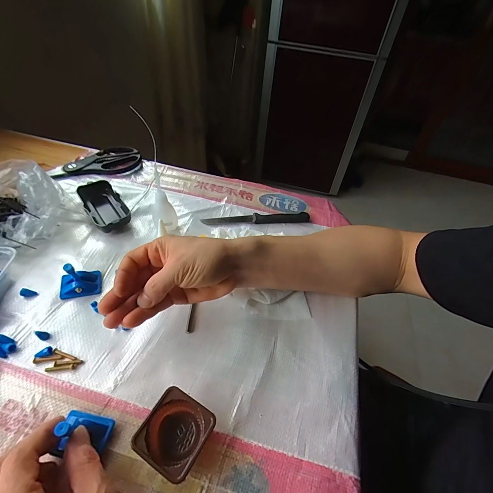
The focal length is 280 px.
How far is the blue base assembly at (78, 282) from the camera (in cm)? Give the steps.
Opposite edges: (60, 282), (102, 281)
Real span parallel to the image plane ~ 5.0 cm
Span in pixels = sqrt((102 - 60)**2 + (282 - 281)**2) = 42 px
Distance = focal length * real span / span in pixels = 280 * 5.0 / 42 = 33.3 cm
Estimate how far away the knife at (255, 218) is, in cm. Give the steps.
Opposite edges: (200, 220), (309, 216)
Real span parallel to the image plane ~ 18.0 cm
Span in pixels = sqrt((309 - 200)**2 + (220 - 216)**2) = 109 px
Distance = focal length * real span / span in pixels = 280 * 18.0 / 109 = 46.2 cm
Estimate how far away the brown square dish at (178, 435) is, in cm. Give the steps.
Opposite edges: (198, 402), (152, 467)
Real span parallel to the image plane ~ 6.9 cm
Span in pixels = sqrt((198 - 152)**2 + (467 - 402)**2) = 80 px
Distance = focal length * real span / span in pixels = 280 * 6.9 / 80 = 24.1 cm
